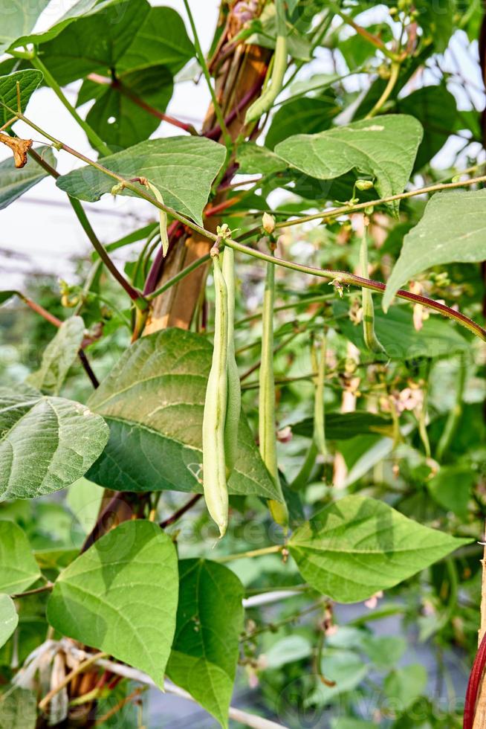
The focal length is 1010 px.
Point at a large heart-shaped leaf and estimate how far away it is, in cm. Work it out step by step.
Pixel: (165, 419)
Edges: (126, 351), (230, 492)
Span in pixels = sqrt((230 - 126)^2 + (492 - 351)^2) = 175 px
Physical span ≈ 9.5 cm
Distance from the camera = focal length * physical span / span in pixels = 1010 * 9.5 / 175 = 54.8 cm
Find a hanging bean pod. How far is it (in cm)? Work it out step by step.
Pixel: (218, 409)
Edges: (218, 251), (220, 536)
Span in pixels = sqrt((220 - 218)^2 + (536 - 251)^2) = 285 px
Physical span ≈ 12.6 cm
Distance from the camera = focal length * physical span / span in pixels = 1010 * 12.6 / 285 = 44.7 cm
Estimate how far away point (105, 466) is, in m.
0.533
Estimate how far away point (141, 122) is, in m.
0.710
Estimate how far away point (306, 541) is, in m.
0.600
